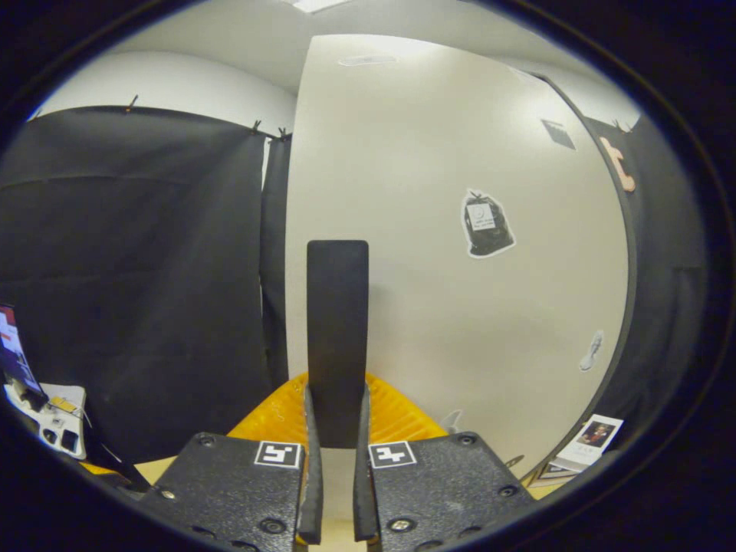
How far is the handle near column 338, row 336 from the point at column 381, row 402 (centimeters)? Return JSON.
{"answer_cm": 4.3}
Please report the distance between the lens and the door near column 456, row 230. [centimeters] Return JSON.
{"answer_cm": 14.2}
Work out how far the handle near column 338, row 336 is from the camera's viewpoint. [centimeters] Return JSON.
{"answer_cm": 11.4}
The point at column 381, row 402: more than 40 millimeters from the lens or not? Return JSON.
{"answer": true}
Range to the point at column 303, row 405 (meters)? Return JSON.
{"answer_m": 0.097}
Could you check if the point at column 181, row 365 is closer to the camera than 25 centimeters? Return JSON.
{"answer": false}
